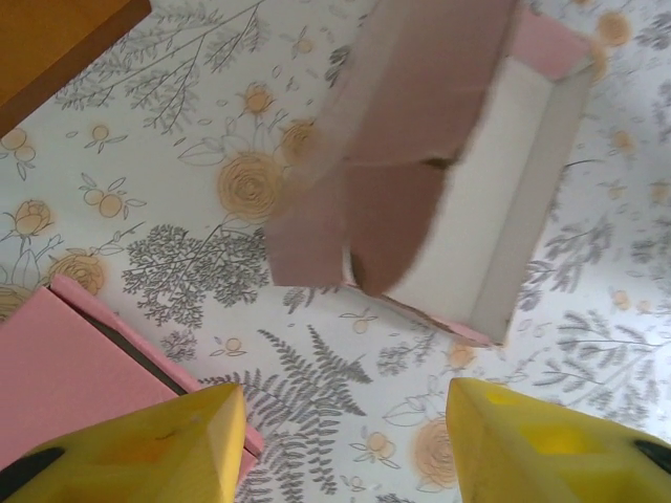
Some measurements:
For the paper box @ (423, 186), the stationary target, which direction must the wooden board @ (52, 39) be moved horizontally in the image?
Right.
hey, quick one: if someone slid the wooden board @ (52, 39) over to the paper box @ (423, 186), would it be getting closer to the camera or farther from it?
Closer.
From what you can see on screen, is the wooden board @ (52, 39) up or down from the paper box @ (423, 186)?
Up.
